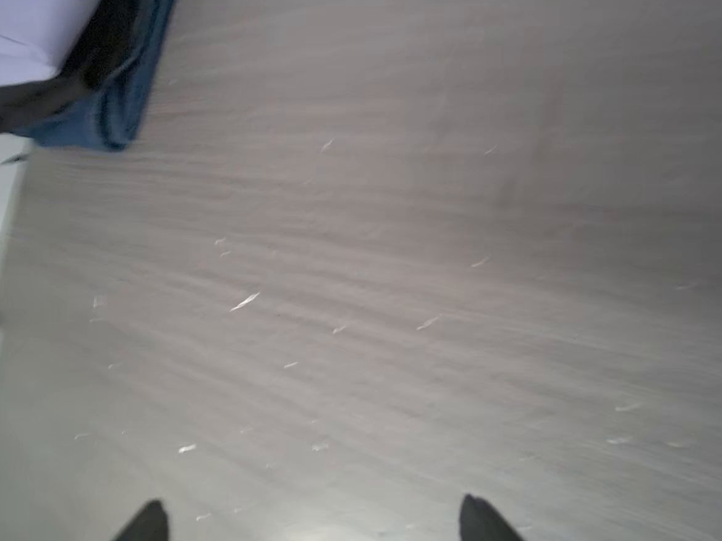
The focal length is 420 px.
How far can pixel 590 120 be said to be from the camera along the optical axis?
233 mm

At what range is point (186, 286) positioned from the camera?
34.7 centimetres

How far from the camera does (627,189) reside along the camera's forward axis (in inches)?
8.61

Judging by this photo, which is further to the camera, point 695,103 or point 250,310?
point 250,310

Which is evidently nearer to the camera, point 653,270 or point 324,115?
point 653,270

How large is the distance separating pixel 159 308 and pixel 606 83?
1.173 feet

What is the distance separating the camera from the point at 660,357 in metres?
0.200

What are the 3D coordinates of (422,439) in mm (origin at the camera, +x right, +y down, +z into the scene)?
(33, 90, 238)

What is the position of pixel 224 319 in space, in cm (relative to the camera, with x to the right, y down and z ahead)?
(-11.0, 3.7, 32.1)

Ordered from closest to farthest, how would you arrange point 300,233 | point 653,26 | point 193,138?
point 653,26, point 300,233, point 193,138

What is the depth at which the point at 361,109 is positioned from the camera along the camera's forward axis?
30.0 centimetres

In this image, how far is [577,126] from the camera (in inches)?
9.25

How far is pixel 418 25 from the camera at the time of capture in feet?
0.956

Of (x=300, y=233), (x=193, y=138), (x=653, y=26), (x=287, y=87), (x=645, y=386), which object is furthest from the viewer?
(x=193, y=138)

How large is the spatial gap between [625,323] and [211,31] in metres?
0.408

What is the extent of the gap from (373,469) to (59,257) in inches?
17.23

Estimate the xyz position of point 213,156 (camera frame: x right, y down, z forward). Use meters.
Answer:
(-0.134, -0.095, 0.363)

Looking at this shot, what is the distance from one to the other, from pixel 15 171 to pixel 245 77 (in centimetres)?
43.8

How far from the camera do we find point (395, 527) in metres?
0.235

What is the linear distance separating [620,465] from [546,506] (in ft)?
0.124

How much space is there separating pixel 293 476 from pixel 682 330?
0.226 m

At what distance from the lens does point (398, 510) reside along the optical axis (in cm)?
23.6
